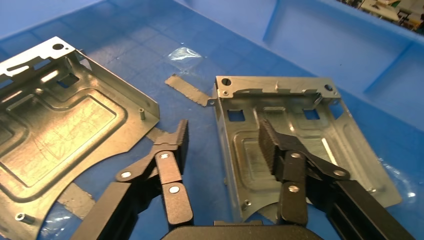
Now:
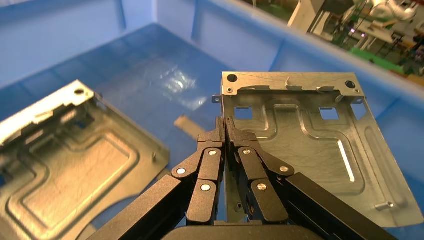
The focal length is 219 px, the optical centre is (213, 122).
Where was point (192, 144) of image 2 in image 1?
[184, 102]
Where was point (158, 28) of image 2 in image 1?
out of view
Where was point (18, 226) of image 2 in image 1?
out of view
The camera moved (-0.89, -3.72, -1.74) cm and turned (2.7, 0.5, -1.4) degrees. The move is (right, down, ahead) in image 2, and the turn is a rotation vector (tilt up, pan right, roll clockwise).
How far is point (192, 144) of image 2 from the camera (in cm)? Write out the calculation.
Same point in image 1: (184, 102)
Lens distortion: small
Corrected for the turn = (184, 102) rotated by (-2.7, -0.5, 1.4) degrees = (183, 112)
Shift in y = 112 - 144 = -32 px
Pixels from centre = 112 - 122 = -10 px
Depth = (focal length * move down - pixels from centre * move ahead) / shift = (219 * (-3.72) - (-10) * (-1.74)) / (-32) = (-814.68 - 17.4) / (-32) = -832.08 / (-32) = 26.0 cm
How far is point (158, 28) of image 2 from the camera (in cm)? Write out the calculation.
Same point in image 1: out of view, so can't triangulate
Estimated depth ≈ 38.9 cm
